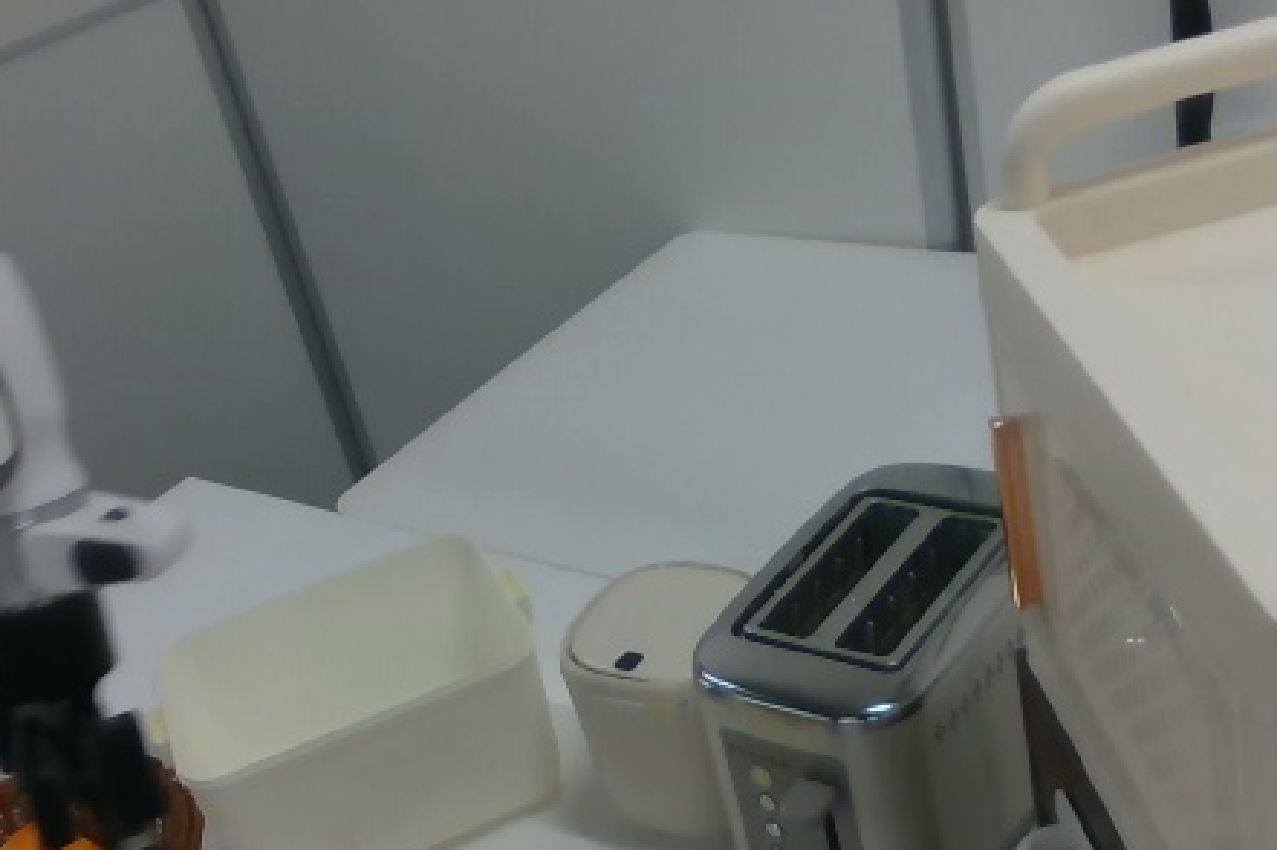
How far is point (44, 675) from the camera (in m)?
0.910
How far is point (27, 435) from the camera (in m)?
0.879
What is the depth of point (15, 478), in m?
0.876
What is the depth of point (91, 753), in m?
0.902
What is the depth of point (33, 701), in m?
0.912
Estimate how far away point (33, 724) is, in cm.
95.2
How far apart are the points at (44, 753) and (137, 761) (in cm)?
5.7
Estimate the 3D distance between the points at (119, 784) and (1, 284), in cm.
26.0
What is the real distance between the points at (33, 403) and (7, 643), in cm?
12.5
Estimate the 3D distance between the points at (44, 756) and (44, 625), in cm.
7.6
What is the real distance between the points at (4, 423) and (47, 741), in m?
0.186
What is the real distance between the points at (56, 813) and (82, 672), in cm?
13.0
